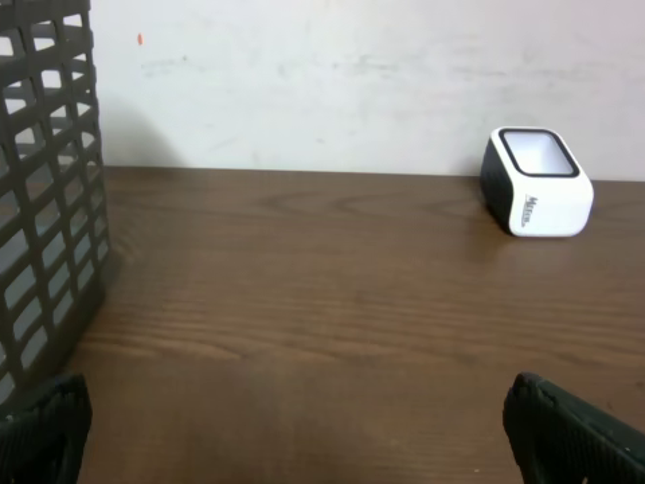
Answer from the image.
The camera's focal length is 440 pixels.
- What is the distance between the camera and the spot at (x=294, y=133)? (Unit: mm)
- approximately 579 mm
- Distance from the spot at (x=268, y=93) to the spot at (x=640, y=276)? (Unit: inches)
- approximately 17.8 in
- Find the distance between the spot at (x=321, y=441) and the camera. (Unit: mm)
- approximately 269 mm
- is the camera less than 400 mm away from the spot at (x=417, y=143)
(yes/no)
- no
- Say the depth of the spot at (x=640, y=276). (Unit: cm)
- approximately 44.4 cm
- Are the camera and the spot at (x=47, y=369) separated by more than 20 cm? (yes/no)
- yes
